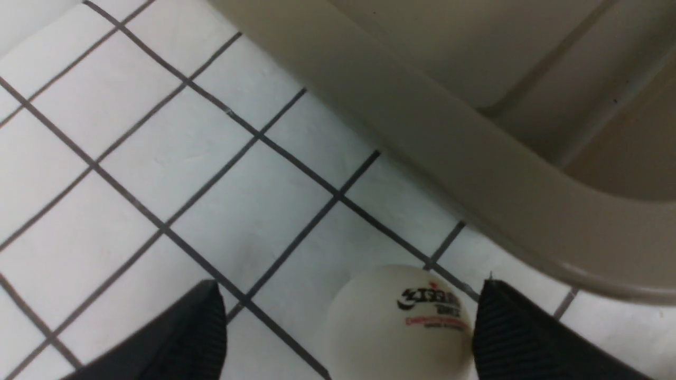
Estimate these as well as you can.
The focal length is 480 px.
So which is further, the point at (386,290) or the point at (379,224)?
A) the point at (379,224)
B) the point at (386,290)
A
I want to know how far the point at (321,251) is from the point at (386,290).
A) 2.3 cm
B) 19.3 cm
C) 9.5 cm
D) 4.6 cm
D
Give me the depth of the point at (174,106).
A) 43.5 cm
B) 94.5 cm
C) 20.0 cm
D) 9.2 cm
C
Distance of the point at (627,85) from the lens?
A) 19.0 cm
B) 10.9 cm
A
